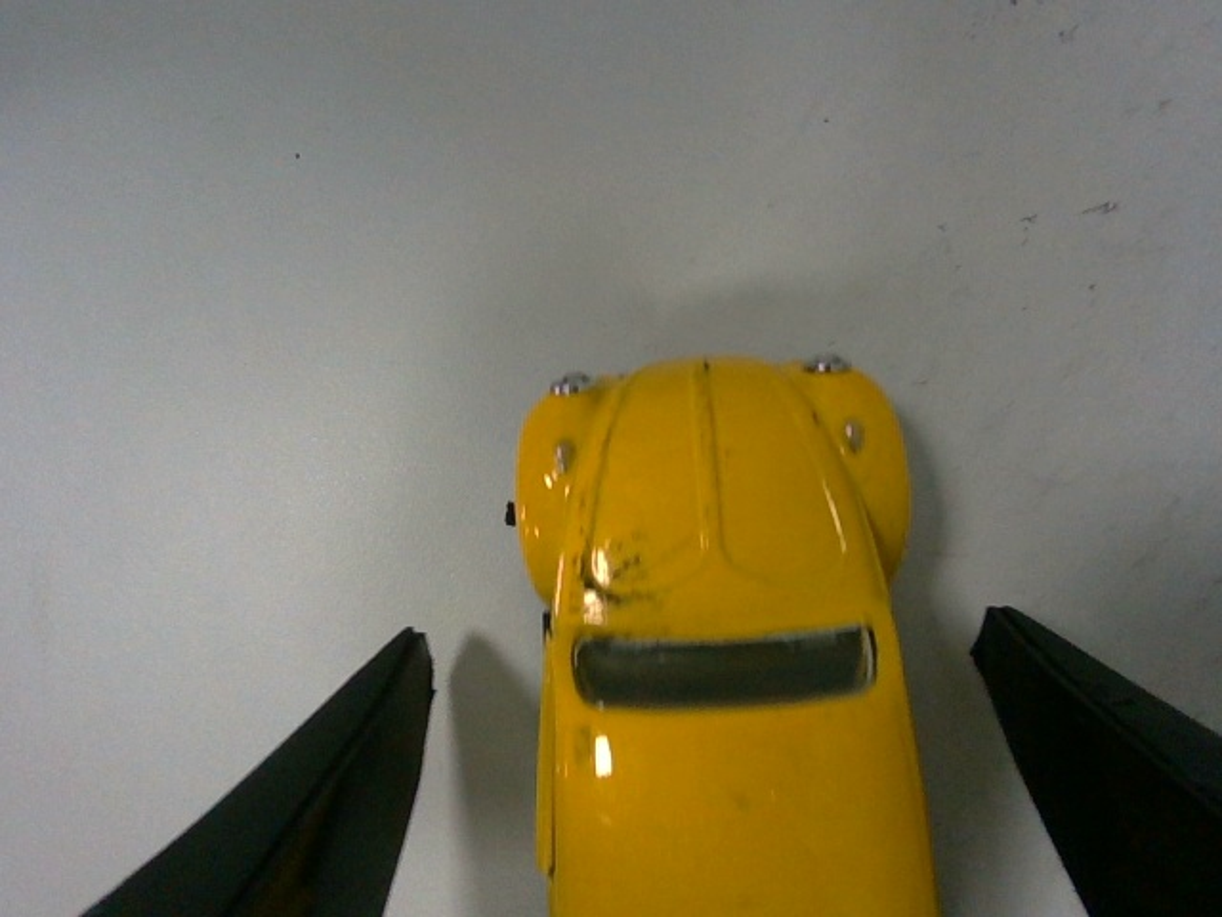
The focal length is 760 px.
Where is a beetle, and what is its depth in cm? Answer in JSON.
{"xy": [716, 633], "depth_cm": 7.8}
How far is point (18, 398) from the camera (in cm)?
12.9
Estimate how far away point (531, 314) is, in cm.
12.1
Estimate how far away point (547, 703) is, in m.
0.082
